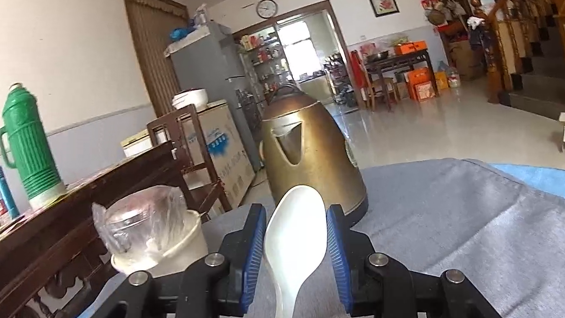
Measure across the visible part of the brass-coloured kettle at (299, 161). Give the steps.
Actual span ≈ 12.6 cm
Endpoints: (267, 173), (348, 144)
Apparent span = √((348 − 267)² + (173 − 144)²) = 86 px
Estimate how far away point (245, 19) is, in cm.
406.7
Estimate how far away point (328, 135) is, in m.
0.35
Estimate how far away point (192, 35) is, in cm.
251.5
